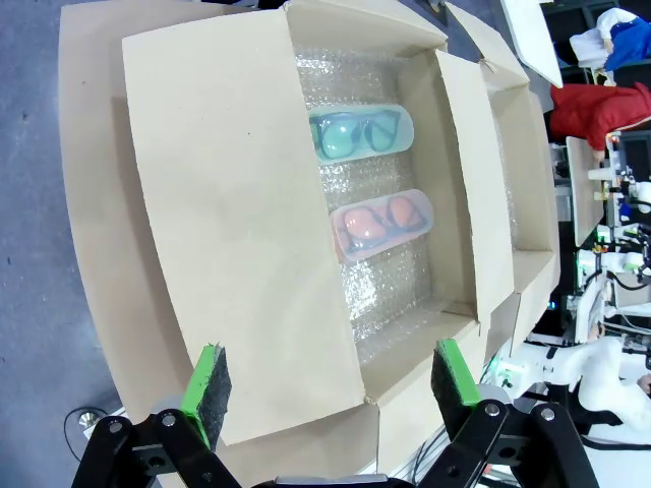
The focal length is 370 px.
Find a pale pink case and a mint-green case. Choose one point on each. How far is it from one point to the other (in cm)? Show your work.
Pale pink case: pixel (381, 225), depth ~ 40.0 cm
Mint-green case: pixel (361, 133), depth ~ 37.3 cm
Offset in the image plane ~ 9.8 cm
Depth offset = 40.0 - 37.3 = 2.7 cm
Straight-line distance = sqrt(offset in the image plane**2 + depth offset**2) = sqrt(9.8**2 + 2.7**2) = 10.2 cm
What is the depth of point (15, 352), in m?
0.762
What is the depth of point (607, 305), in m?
2.389
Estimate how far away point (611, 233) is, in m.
2.194
